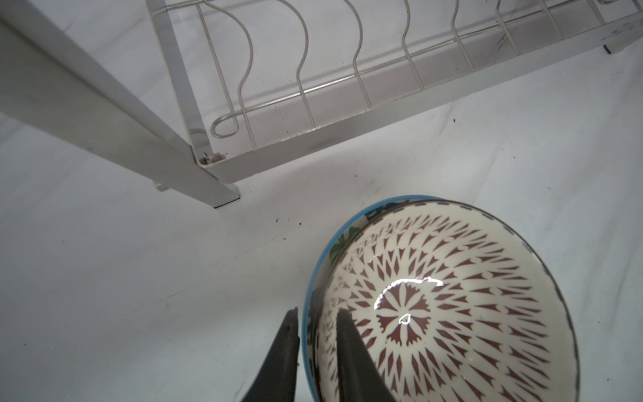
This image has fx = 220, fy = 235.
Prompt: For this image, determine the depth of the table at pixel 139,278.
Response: 0.157 m

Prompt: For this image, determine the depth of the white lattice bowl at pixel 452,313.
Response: 0.138 m

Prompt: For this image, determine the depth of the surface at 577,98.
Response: 0.203 m

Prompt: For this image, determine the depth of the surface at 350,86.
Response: 0.187 m

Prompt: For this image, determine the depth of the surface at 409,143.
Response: 0.185 m

